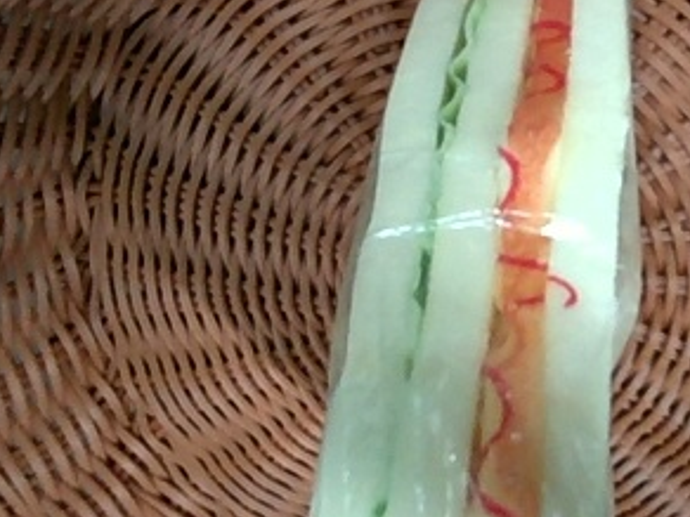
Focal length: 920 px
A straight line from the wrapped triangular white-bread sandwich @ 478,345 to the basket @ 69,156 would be 5.6 in long.
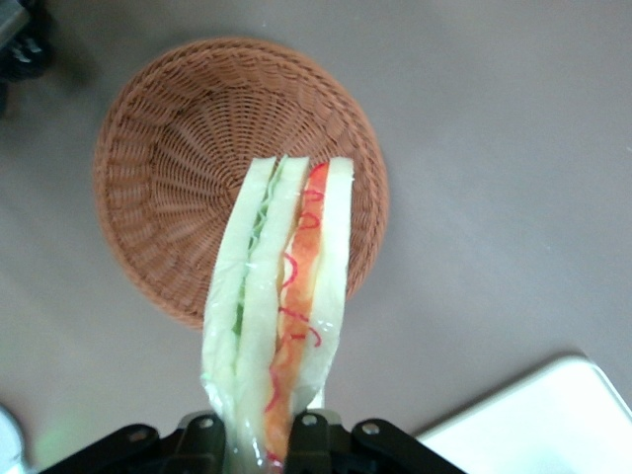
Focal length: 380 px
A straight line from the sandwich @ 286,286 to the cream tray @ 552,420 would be 18.3 in long.
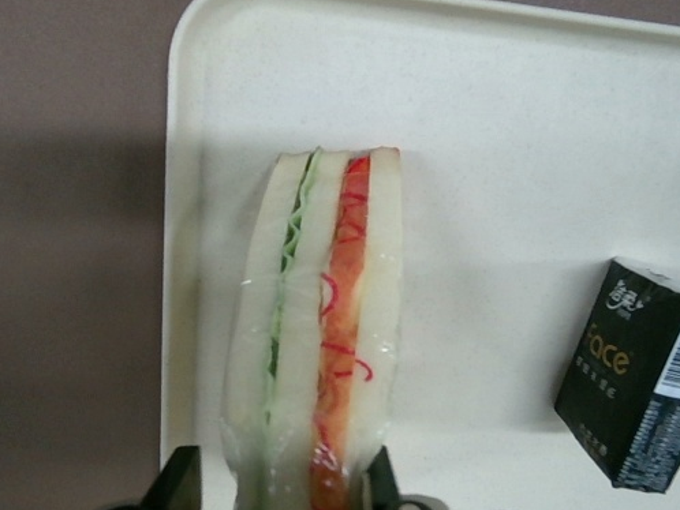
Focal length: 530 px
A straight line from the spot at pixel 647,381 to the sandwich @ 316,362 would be 4.7 in long.
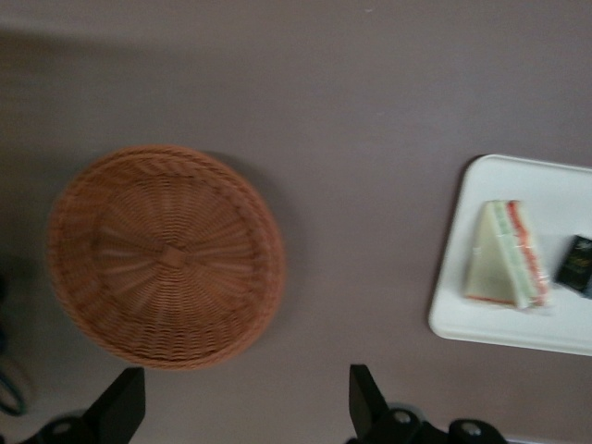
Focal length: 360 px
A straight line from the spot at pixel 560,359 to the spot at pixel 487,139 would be 13.9 in long.
